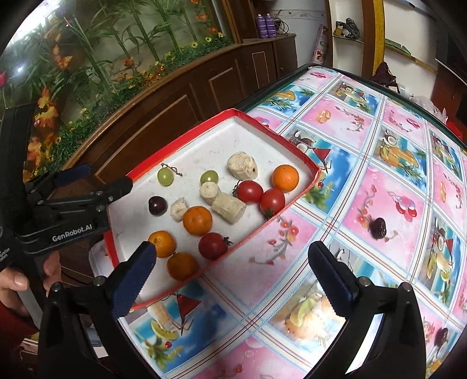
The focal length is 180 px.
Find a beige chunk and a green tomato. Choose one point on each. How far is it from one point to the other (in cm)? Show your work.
Beige chunk: pixel (242, 166), depth: about 22.8 cm
Green tomato: pixel (210, 175), depth: about 24.2 cm
Offset in the image plane: about 4.4 cm
Depth offset = 24.2 - 22.8 = 1.4 cm
Total distance = sqrt(offset in the image plane^2 + depth offset^2) = sqrt(4.4^2 + 1.4^2) = 4.6 cm
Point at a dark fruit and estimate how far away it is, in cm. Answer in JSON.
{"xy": [158, 204], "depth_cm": 23.2}
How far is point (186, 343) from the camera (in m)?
0.148
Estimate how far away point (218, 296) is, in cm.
17.9
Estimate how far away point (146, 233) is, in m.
0.234
